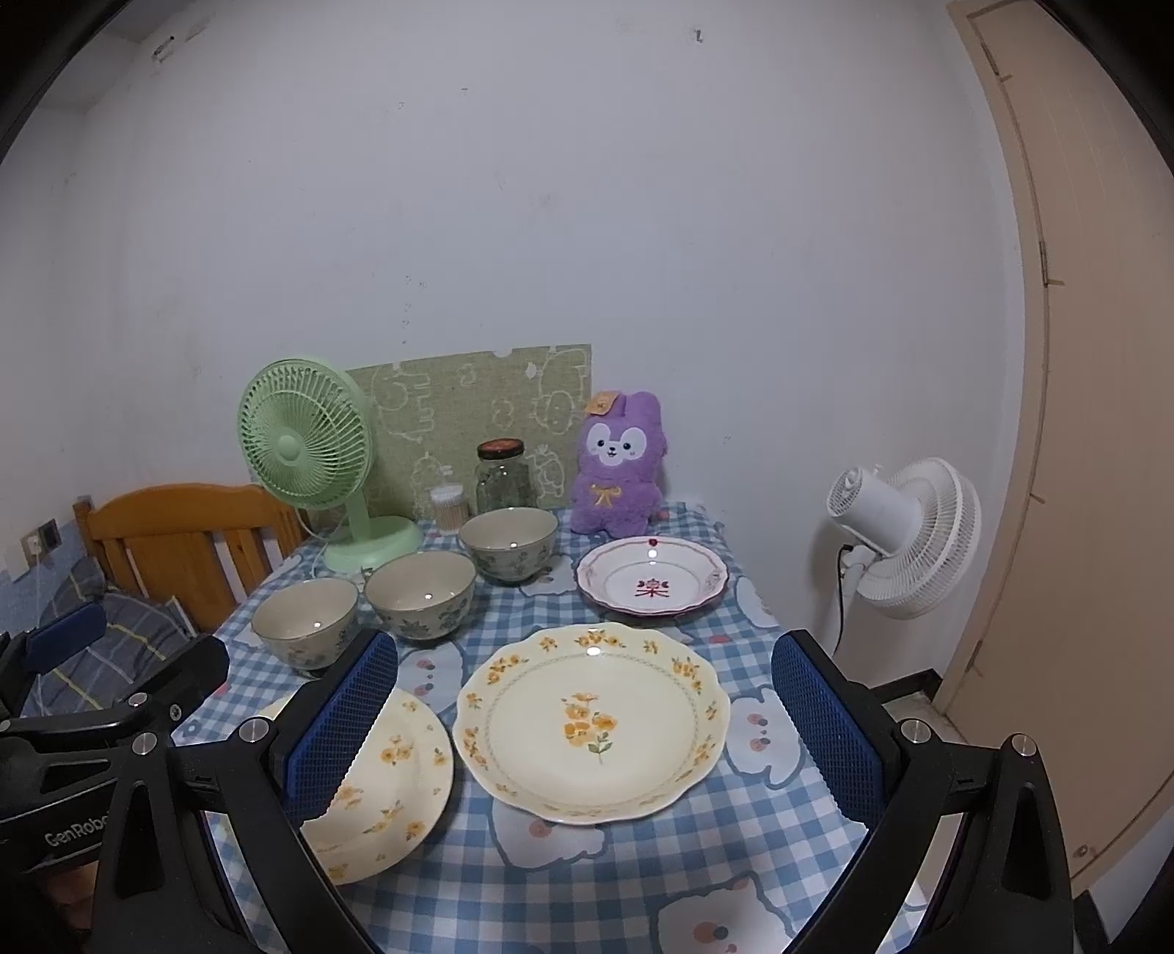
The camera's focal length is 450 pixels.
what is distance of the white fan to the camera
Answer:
58.9 cm
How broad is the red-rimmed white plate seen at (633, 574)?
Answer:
17.4 cm
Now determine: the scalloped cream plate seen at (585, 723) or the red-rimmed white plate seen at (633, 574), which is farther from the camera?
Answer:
the red-rimmed white plate
